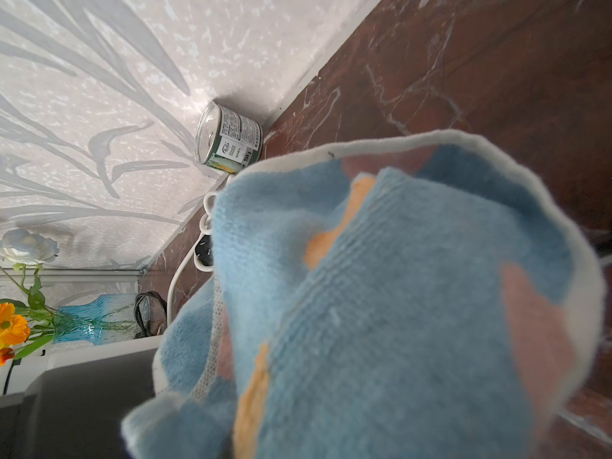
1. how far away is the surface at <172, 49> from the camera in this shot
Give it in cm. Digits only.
26
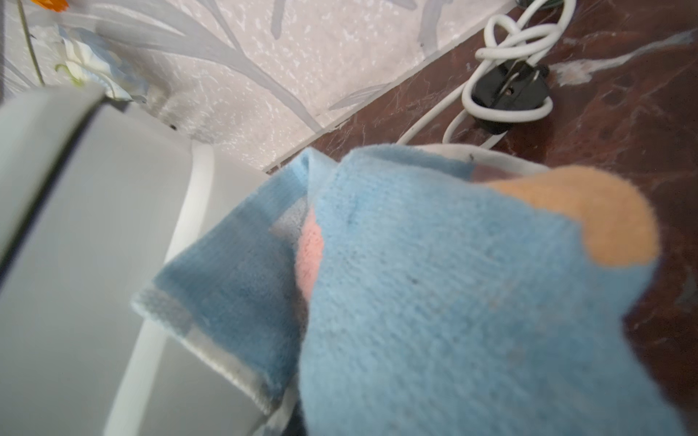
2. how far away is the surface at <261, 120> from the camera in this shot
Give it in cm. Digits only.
43
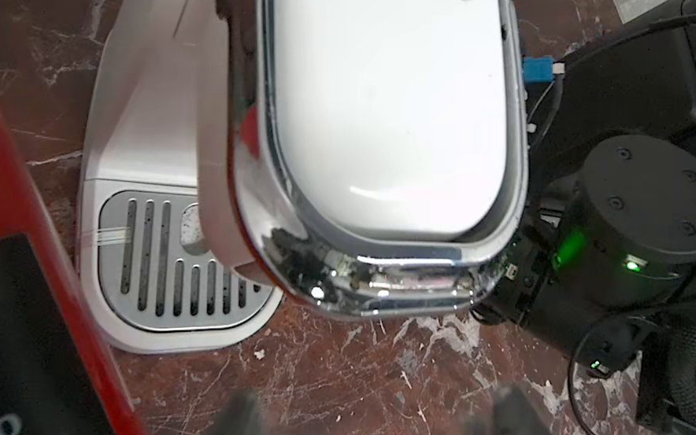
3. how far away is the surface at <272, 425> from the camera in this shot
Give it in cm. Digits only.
35
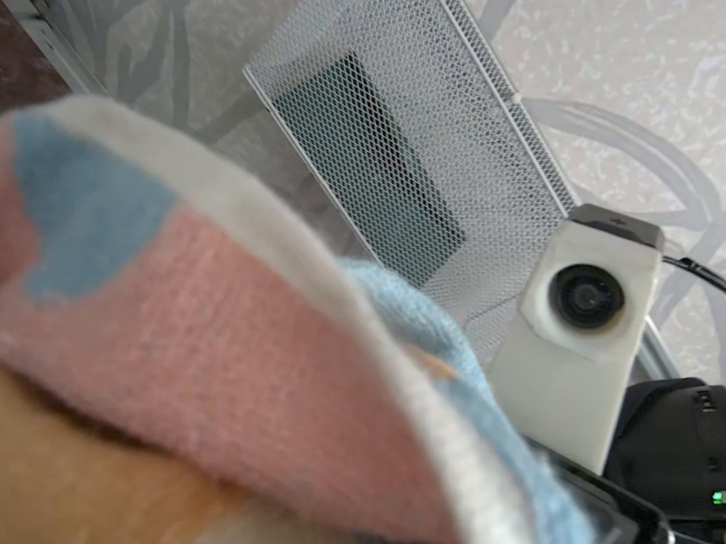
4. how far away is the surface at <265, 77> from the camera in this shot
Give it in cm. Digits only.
43
